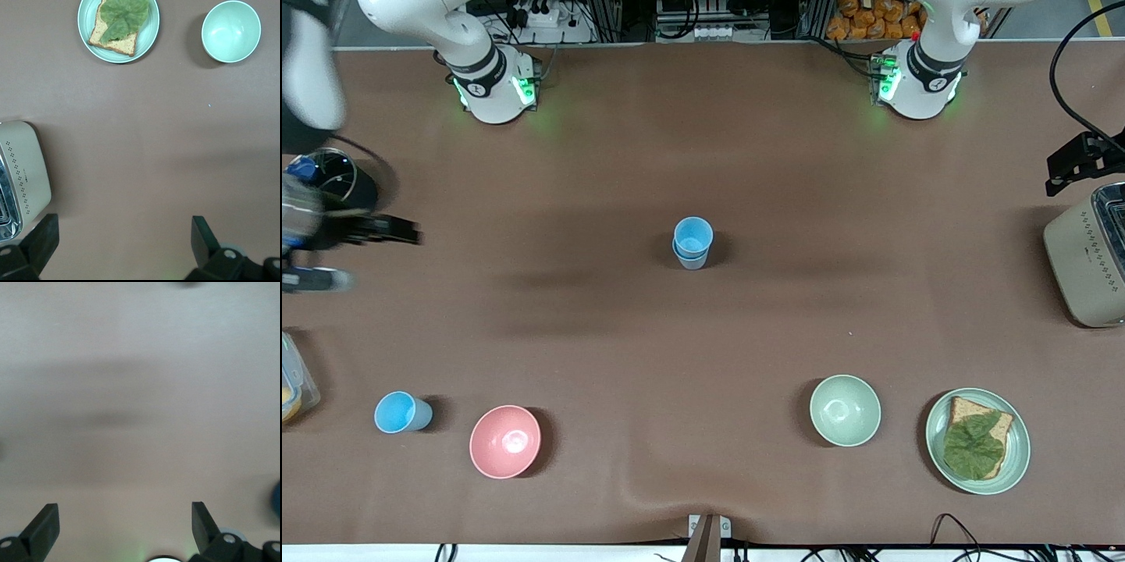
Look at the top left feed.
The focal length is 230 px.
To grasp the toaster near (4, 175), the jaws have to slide left.
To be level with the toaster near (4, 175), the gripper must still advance 28.4 cm.
